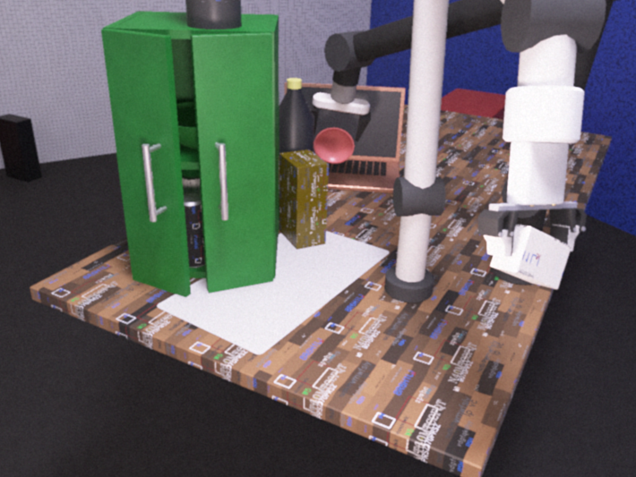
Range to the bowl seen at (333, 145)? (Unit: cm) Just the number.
147.3
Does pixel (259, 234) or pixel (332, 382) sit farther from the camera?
pixel (259, 234)
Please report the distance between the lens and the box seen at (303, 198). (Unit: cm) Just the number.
119.9
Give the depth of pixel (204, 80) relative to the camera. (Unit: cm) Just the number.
91.7
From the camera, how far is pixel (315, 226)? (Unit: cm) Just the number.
124.1
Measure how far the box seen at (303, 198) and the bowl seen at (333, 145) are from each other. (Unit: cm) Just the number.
31.8
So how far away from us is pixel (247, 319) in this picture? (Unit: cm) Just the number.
101.7
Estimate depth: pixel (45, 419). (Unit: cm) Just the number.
183.9
